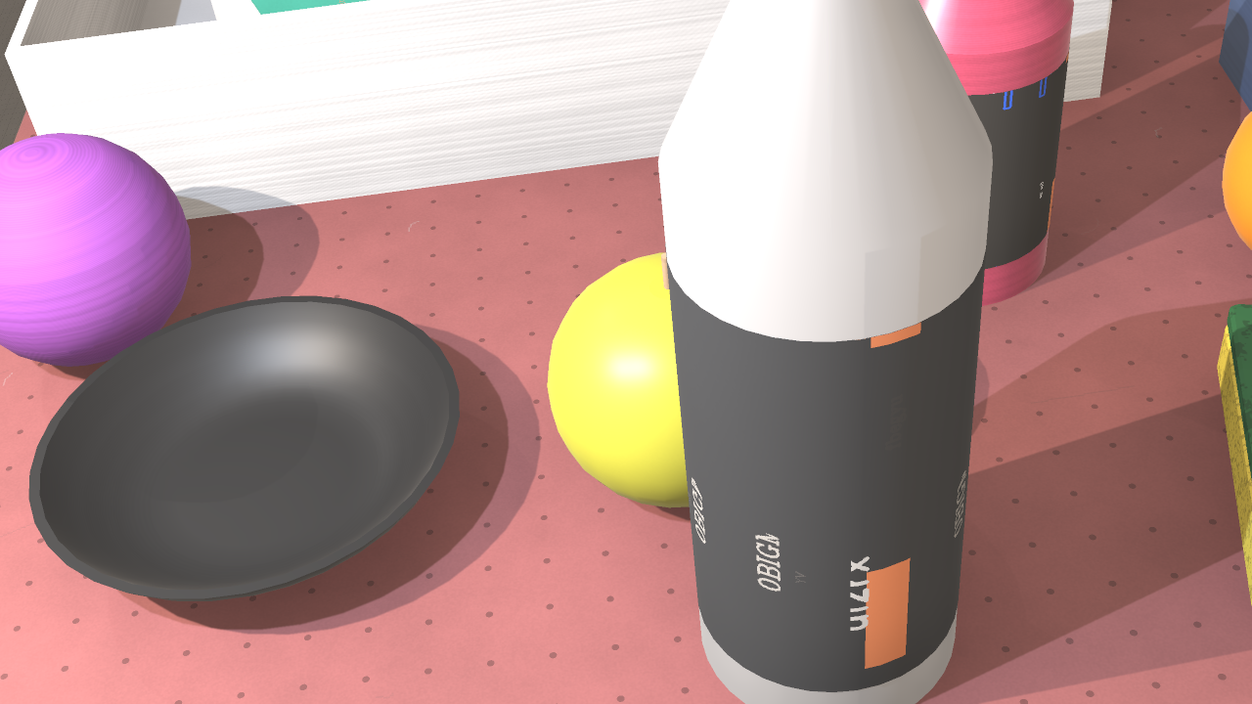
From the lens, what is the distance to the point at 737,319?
29.7cm

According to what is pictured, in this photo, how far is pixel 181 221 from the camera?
19.24 inches

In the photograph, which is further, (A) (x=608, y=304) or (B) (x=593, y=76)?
(B) (x=593, y=76)

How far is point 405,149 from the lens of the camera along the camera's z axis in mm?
554

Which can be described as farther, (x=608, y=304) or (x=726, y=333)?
(x=608, y=304)

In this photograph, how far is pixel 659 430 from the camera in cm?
39.2

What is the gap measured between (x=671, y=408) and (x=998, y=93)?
136 millimetres

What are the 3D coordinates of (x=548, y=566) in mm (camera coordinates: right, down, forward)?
(-21, 59, 422)

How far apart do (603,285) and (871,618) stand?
11.9 centimetres

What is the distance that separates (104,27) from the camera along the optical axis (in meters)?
0.618

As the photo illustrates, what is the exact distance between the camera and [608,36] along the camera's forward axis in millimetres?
533

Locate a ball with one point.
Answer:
(85, 249)

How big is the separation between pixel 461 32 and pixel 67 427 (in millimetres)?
186

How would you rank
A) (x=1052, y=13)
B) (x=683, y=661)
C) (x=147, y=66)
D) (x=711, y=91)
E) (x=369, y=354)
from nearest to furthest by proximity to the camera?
(x=711, y=91) → (x=683, y=661) → (x=1052, y=13) → (x=369, y=354) → (x=147, y=66)

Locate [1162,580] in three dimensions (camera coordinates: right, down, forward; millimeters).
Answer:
(139, 59, 399)

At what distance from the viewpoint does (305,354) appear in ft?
1.579

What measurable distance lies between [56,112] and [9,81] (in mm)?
2242

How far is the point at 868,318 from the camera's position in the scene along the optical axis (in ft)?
0.949
